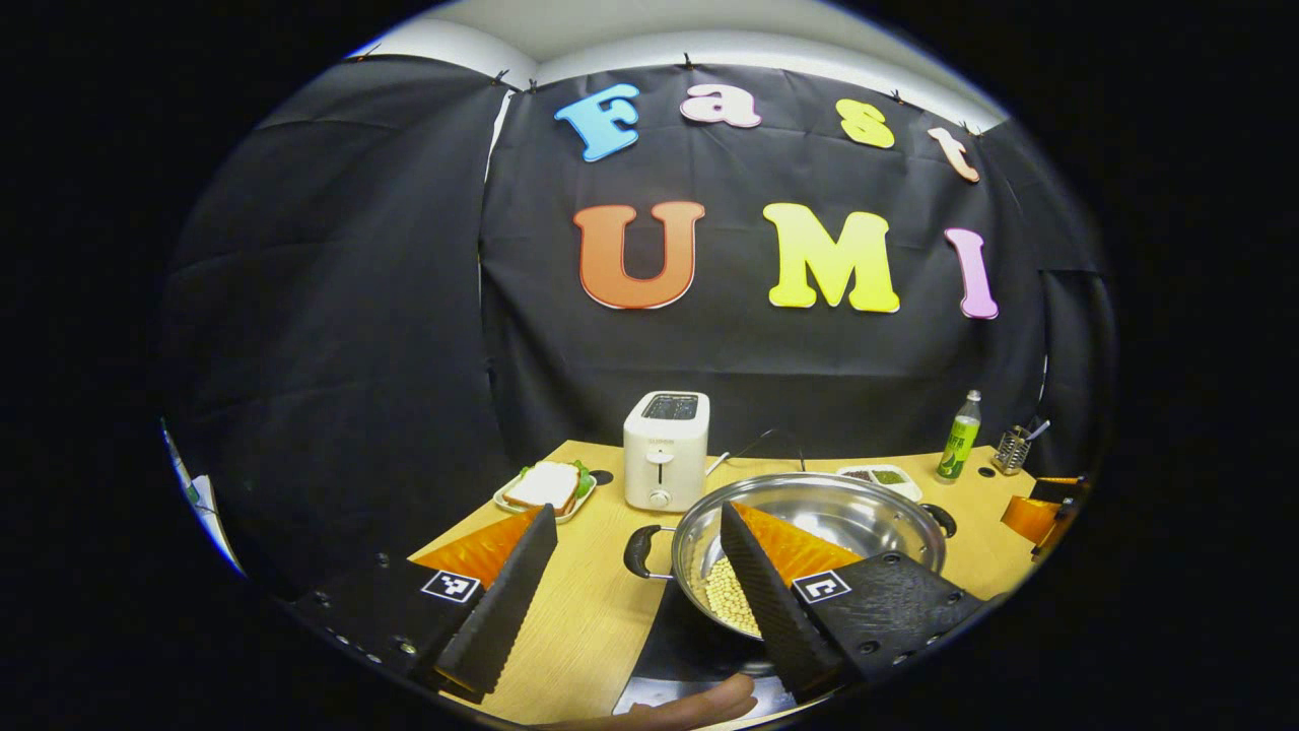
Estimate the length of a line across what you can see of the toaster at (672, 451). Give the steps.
Actual span: about 11.1 cm
Endpoints: (623, 449), (706, 454)
Span in the image = sqrt((706 - 623)^2 + (454 - 449)^2) = 83 px
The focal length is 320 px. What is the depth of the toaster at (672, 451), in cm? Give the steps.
Distance = focal length * actual span / span in the image = 320 * 11.1 / 83 = 42.8 cm
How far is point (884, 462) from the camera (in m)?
0.507
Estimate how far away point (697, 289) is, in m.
0.697
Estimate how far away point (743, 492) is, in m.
0.302
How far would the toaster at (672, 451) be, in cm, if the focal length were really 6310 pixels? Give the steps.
Distance = focal length * actual span / span in the image = 6310 * 11.1 / 83 = 843.9 cm
